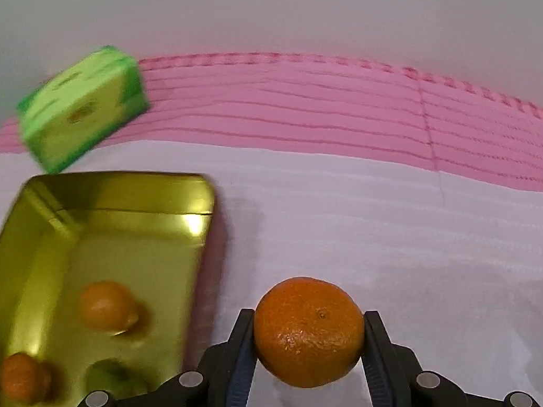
As for the orange fruit seen at 307,324 and the green tissue pack, the farther away is the green tissue pack.
In reality, the orange fruit seen at 307,324 is 1.4 in wide.
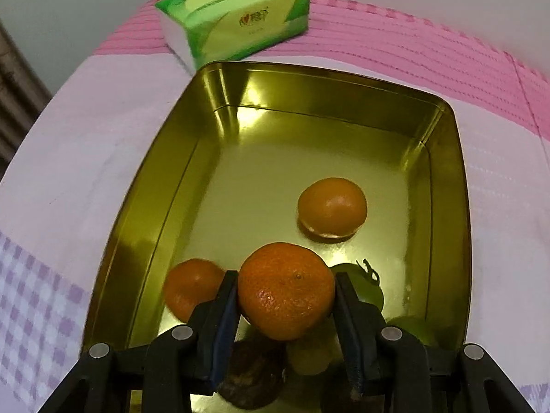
As for the dark brown fruit seen at 251,384 and the green tissue pack, the farther away is the green tissue pack.
